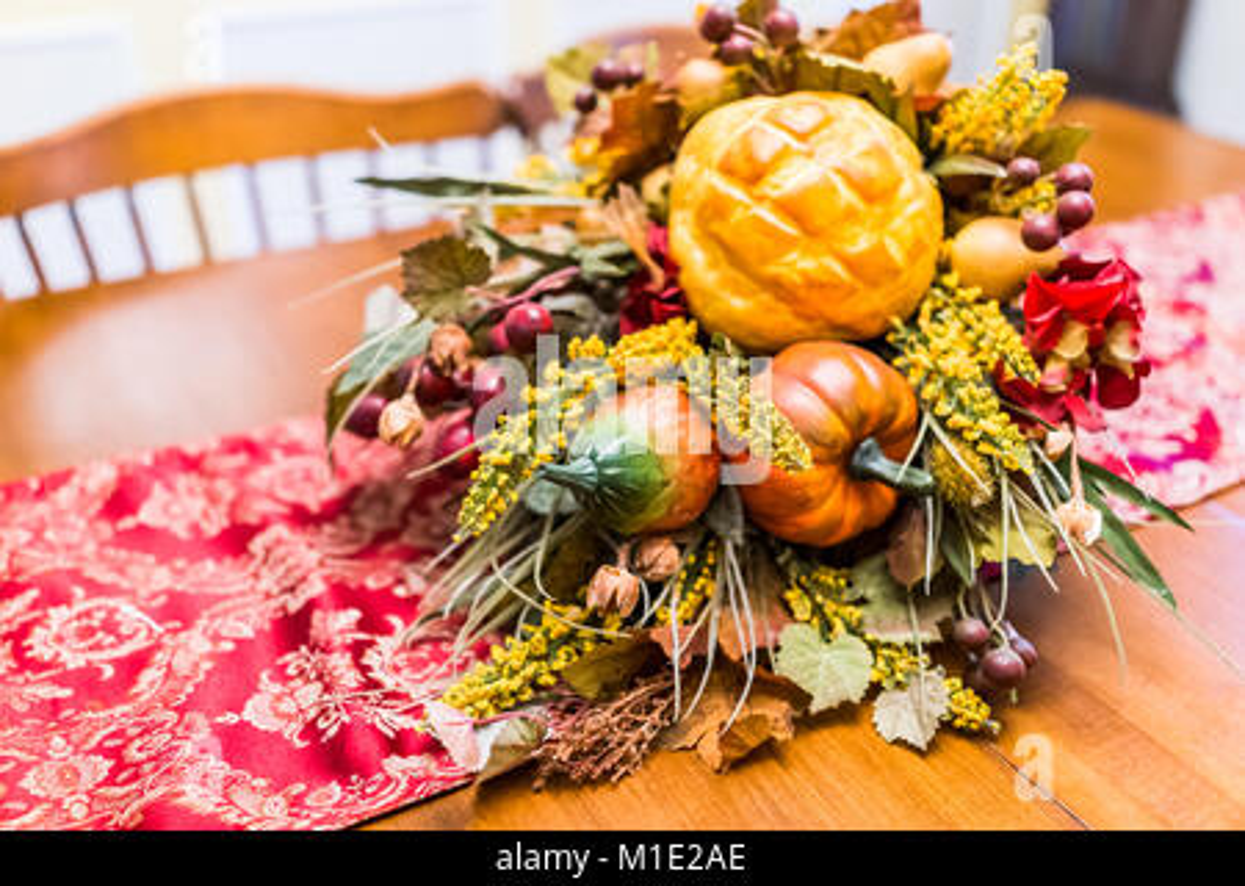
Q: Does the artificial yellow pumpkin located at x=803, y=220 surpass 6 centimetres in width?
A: Yes
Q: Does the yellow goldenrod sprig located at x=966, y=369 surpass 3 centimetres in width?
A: Yes
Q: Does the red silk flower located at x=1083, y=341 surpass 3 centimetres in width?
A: Yes
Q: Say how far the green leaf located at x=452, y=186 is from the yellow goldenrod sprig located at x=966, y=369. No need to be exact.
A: Approximately 27 centimetres
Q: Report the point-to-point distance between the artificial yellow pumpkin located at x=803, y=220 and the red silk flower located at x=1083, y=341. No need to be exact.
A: Approximately 12 centimetres
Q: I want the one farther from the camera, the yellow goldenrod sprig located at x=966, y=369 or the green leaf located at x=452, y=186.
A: The green leaf
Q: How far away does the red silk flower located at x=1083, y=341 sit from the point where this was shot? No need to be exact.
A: Approximately 66 centimetres
